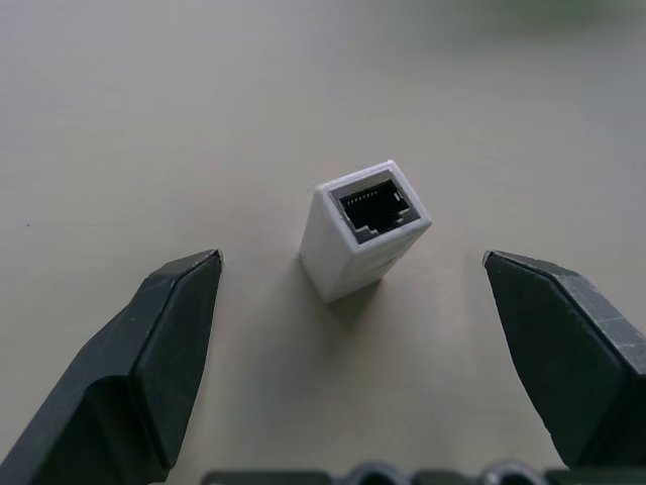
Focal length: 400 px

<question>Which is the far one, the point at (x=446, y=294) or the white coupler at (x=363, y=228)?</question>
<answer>point at (x=446, y=294)</answer>
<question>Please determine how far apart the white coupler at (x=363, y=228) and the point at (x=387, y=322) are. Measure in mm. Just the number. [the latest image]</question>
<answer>36</answer>
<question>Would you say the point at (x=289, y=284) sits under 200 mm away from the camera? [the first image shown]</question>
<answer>yes</answer>
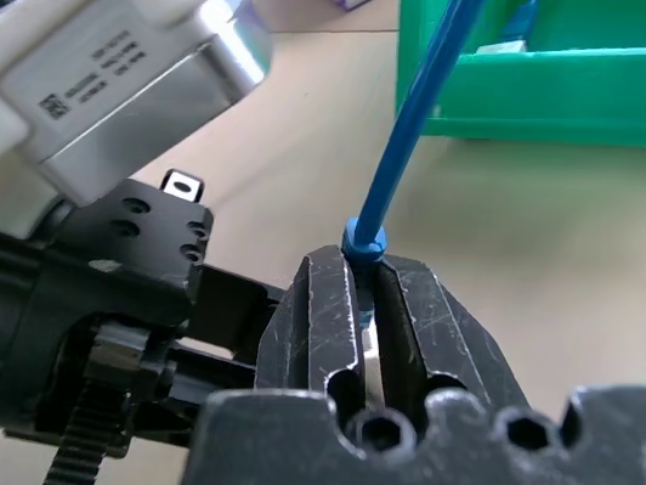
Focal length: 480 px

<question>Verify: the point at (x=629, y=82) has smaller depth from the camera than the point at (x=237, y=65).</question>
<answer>no</answer>
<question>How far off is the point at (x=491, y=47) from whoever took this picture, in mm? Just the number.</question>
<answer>213</answer>
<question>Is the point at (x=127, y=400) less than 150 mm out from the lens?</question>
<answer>yes</answer>
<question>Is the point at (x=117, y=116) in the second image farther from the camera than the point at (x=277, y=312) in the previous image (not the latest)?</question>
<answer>no</answer>
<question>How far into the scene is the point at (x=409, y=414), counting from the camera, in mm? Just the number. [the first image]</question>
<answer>96</answer>
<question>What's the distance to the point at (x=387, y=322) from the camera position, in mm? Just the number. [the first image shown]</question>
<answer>106</answer>
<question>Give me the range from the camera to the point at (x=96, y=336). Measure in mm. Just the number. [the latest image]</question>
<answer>89</answer>
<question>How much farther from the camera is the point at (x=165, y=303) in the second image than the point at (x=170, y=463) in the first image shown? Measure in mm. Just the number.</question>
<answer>23</answer>
